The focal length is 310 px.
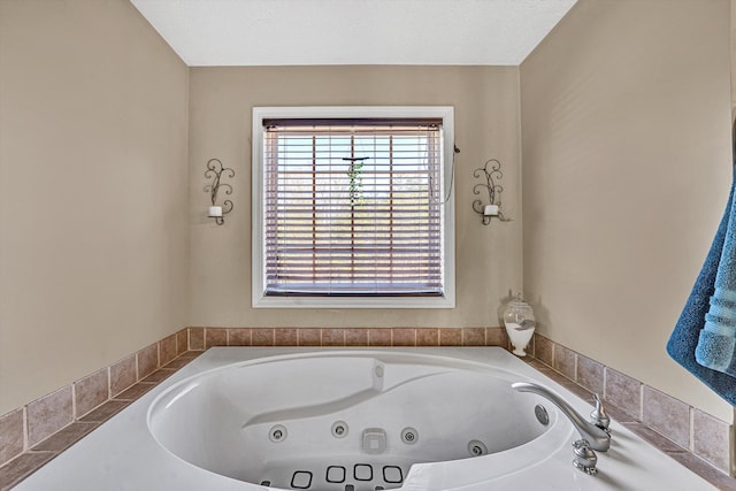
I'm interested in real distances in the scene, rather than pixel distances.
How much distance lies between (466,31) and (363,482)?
2.17m

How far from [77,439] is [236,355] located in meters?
0.74

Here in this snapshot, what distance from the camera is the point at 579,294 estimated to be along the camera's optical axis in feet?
4.51

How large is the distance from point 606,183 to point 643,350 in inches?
24.4

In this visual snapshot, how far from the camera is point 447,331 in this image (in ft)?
5.93

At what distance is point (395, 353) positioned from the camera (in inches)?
65.4

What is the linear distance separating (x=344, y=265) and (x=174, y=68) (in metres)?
1.42

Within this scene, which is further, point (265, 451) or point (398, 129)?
point (398, 129)

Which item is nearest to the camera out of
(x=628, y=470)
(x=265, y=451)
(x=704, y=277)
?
(x=704, y=277)

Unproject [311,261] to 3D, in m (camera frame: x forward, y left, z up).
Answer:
(1.86, 0.34, -0.10)

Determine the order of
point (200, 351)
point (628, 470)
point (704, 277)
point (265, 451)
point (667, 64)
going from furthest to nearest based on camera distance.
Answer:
1. point (200, 351)
2. point (265, 451)
3. point (667, 64)
4. point (628, 470)
5. point (704, 277)

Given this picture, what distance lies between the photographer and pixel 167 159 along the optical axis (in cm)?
162

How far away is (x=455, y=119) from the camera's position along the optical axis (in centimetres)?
183

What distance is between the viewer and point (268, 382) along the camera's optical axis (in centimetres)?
156

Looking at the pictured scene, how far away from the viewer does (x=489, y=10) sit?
141 centimetres

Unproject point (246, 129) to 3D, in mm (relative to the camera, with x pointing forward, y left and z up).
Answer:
(1829, 714, 684)

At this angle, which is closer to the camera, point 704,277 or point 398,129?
point 704,277

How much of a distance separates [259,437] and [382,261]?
1087mm

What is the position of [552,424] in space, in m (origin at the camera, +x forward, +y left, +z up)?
(1.04, -0.62, -0.60)

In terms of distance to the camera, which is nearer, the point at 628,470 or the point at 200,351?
the point at 628,470

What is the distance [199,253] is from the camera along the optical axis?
5.98 feet

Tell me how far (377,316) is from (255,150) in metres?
1.21

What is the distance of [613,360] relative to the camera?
1.18 meters
